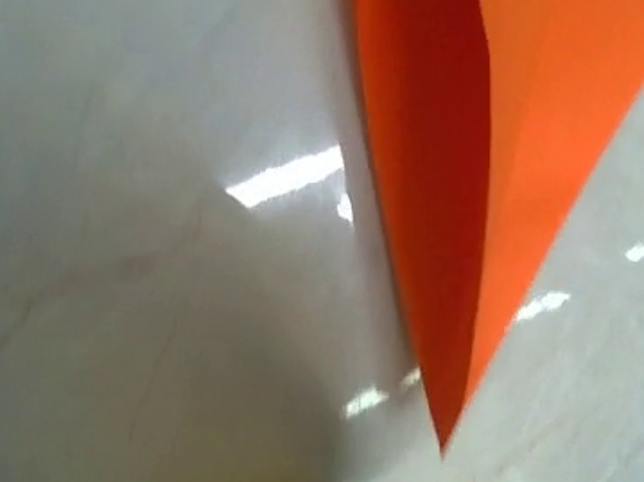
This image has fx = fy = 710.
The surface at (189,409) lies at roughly 3 inches from the camera.
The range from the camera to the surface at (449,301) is 3 inches.
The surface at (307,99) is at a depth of 3 inches.
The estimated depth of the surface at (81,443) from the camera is 3 inches.
